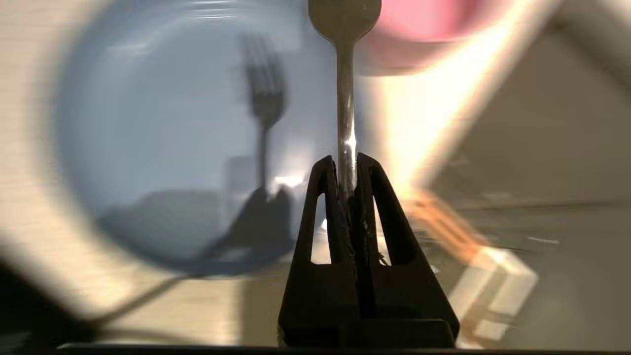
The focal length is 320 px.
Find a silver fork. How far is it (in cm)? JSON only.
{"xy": [263, 67], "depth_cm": 22.6}
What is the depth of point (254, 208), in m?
0.223
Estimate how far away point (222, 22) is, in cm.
22.5
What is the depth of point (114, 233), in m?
0.209
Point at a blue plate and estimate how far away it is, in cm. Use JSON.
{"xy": [158, 127], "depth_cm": 21.7}
